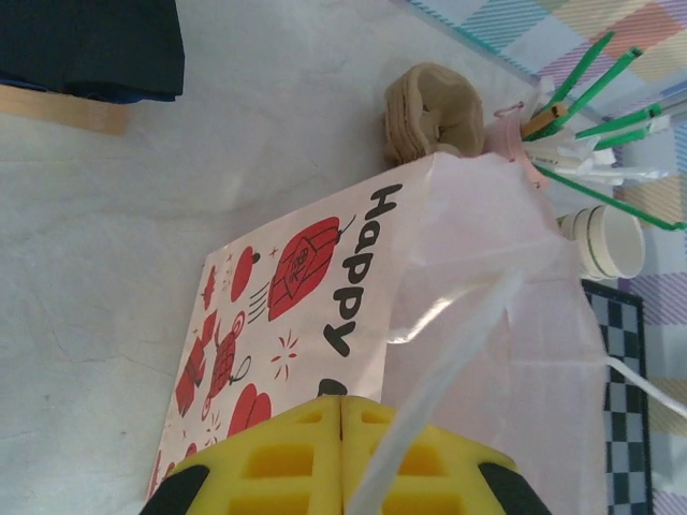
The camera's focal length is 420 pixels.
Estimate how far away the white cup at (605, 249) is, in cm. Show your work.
Real span ≈ 8.4 cm
Opposite edges: (595, 206), (613, 278)
Span in pixels = √((613 - 595)² + (278 - 206)²) = 74 px
Depth = focal length × real span / span in pixels = 420 × 8.4 / 74 = 47.7 cm
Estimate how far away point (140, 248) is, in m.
0.352
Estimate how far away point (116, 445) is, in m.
0.323
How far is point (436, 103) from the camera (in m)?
0.477
